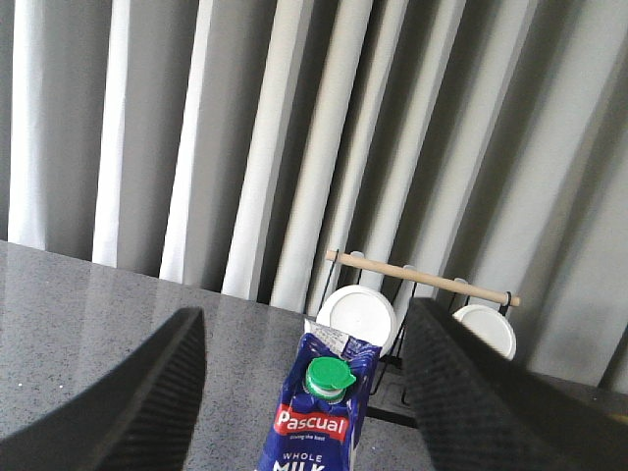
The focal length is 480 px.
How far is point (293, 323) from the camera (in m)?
0.777
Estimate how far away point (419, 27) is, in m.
0.664
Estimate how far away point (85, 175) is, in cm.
81.7
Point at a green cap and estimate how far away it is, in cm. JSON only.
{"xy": [328, 377], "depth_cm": 34.3}
